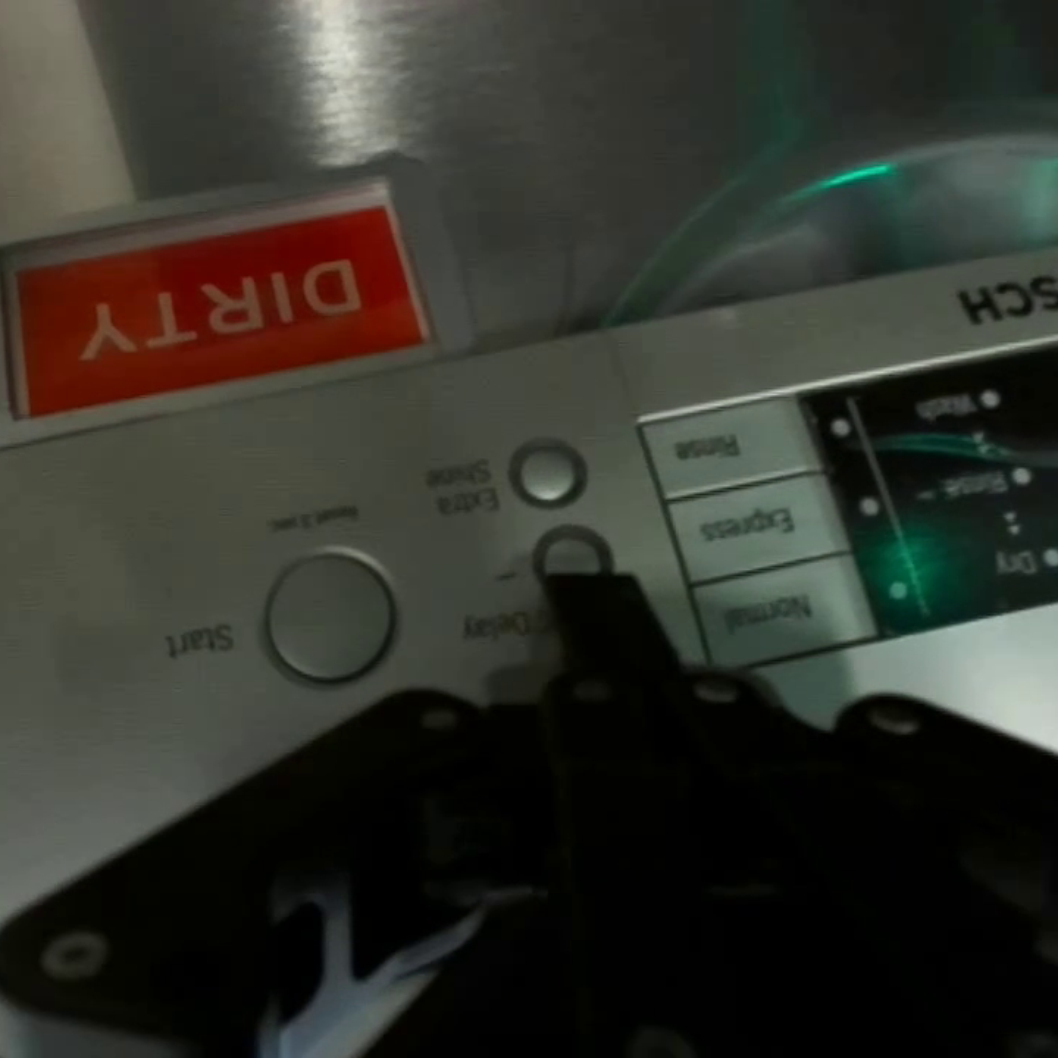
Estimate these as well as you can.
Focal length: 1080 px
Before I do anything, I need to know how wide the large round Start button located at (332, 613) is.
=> 22 millimetres
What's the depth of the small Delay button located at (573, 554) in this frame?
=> 180 millimetres
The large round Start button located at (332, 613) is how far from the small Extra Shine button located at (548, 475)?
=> 44 millimetres
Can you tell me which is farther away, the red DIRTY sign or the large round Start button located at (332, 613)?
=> the red DIRTY sign
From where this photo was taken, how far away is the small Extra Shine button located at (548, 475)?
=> 185 millimetres
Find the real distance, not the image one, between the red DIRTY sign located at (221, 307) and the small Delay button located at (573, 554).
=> 83 millimetres
